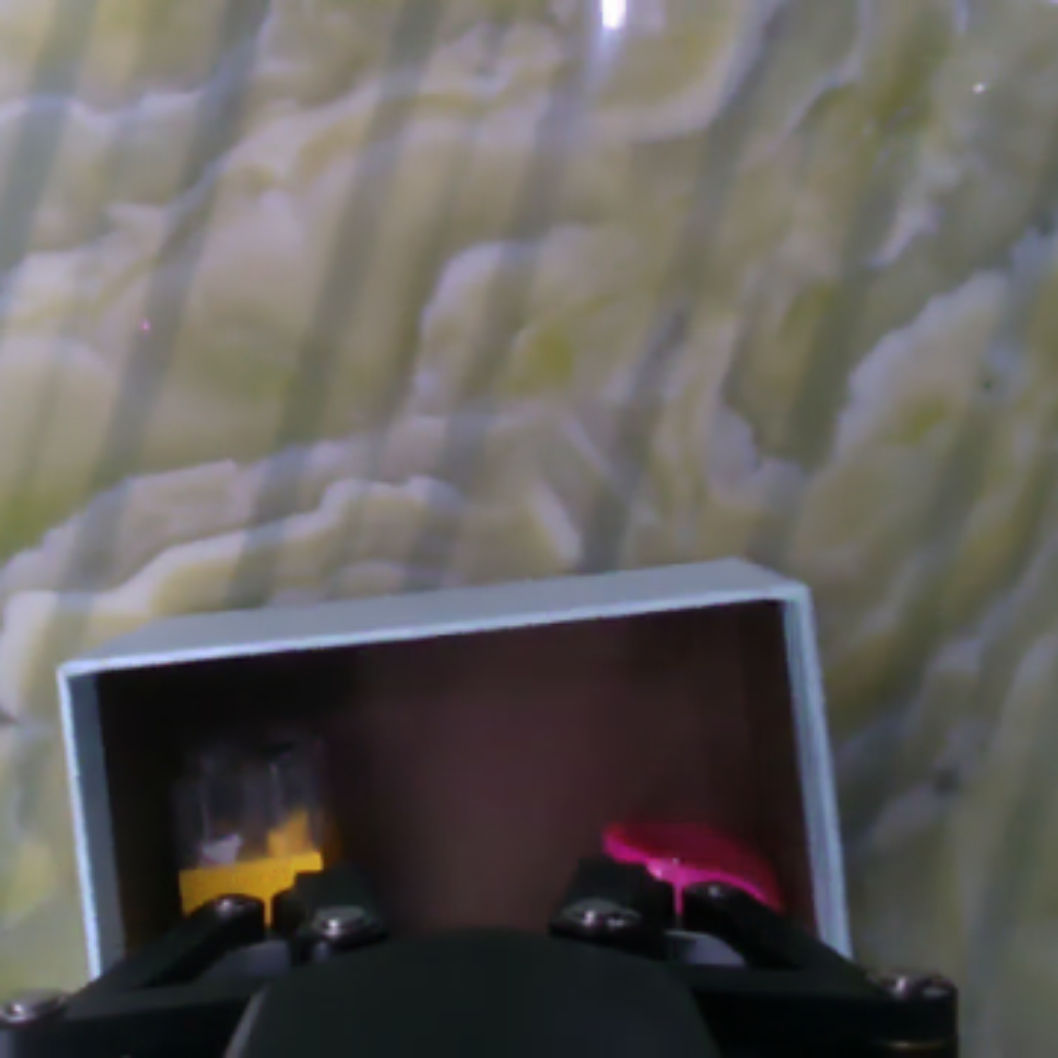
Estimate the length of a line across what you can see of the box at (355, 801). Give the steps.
Real span: about 14.4 cm
Edge pixels: (77, 830), (829, 753)
Apparent span = sqrt((829 - 77)^2 + (830 - 753)^2) = 756 px
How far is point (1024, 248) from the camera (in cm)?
32.2
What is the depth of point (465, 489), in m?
0.323
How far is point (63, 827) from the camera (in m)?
0.326
